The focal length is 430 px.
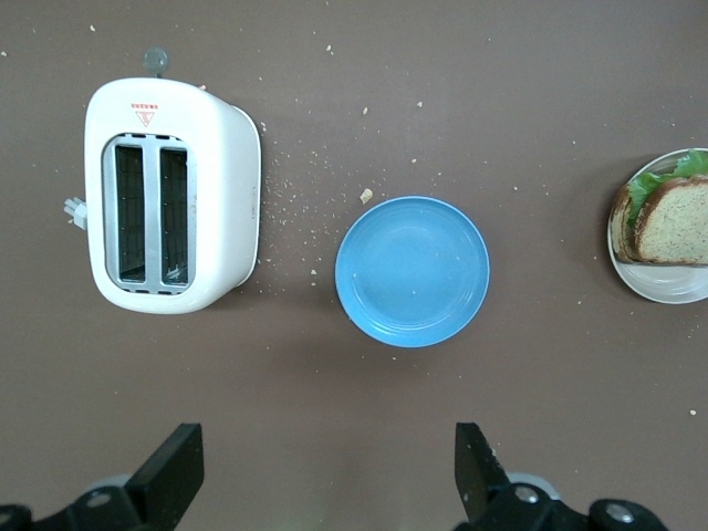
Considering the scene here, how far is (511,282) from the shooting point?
57.6cm

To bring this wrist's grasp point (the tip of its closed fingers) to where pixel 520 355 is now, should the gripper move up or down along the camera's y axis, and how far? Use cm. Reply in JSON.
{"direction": "down", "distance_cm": 5.7}

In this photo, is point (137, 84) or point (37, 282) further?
point (37, 282)

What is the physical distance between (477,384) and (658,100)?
43.4cm

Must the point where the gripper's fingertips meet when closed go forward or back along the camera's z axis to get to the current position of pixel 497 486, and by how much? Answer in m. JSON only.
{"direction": "back", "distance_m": 0.052}

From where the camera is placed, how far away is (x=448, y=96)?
531 mm

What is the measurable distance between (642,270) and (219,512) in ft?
2.284

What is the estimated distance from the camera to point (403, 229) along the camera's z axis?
0.556m

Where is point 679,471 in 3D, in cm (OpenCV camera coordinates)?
(47.6, 29.8, 62.9)

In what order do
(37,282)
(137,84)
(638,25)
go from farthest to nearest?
(37,282)
(638,25)
(137,84)

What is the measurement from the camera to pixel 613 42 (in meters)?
0.518

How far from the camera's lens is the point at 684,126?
21.13 inches

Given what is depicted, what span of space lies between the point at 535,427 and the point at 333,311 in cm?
34.0

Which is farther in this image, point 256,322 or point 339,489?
point 339,489

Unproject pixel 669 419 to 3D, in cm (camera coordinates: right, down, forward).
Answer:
(45.1, 21.6, 61.4)

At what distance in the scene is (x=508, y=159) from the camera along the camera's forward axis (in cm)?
54.6

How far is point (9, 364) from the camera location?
1.974ft

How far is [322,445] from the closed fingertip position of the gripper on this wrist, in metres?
0.501

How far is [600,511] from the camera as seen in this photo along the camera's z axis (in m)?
0.096

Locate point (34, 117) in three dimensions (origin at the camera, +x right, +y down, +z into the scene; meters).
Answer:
(-0.408, -0.192, 0.537)

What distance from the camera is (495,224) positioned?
22.11 inches

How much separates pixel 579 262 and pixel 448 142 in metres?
0.238

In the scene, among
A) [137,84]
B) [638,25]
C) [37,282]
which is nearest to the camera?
[137,84]

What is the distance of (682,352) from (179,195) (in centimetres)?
68.2

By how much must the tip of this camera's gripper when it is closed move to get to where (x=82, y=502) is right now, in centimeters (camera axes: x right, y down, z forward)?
(-5.6, -0.6, -6.2)

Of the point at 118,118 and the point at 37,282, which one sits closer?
the point at 118,118

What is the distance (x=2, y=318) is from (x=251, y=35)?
1.672ft
